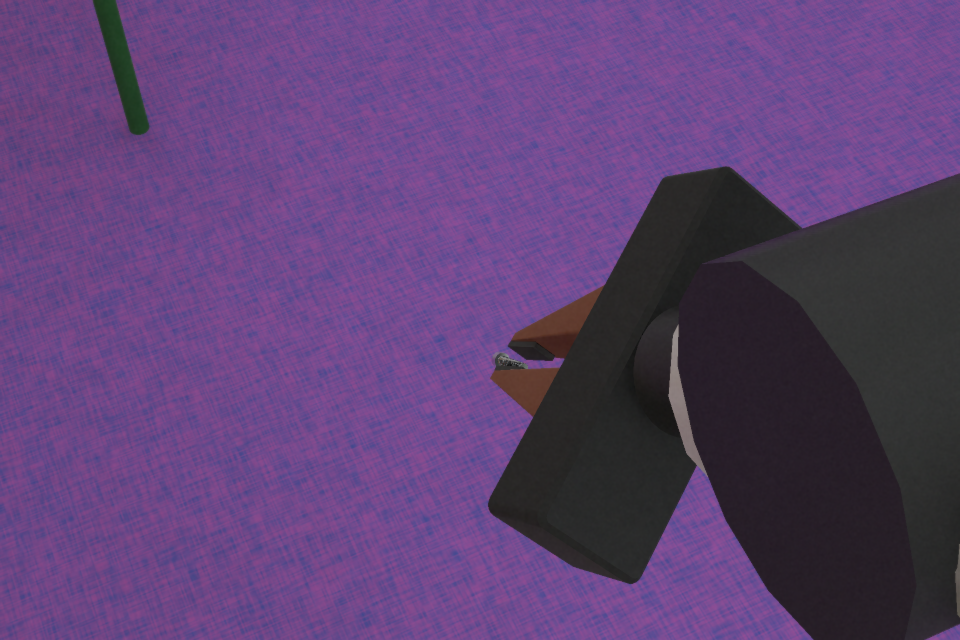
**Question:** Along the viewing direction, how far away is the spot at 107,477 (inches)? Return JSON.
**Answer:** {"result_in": 61.7}

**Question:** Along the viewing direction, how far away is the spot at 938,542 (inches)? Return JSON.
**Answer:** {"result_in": 10.4}

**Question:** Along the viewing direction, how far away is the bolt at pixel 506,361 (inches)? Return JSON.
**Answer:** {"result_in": 20.3}

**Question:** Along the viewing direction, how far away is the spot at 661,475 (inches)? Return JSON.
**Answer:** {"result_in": 16.3}

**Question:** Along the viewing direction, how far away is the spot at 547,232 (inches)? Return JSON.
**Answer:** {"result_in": 70.5}

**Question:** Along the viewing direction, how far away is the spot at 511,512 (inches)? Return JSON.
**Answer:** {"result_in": 16.2}

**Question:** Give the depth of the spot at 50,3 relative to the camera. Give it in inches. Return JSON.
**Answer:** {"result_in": 80.8}

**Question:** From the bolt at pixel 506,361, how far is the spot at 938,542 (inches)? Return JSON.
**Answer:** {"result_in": 10.5}

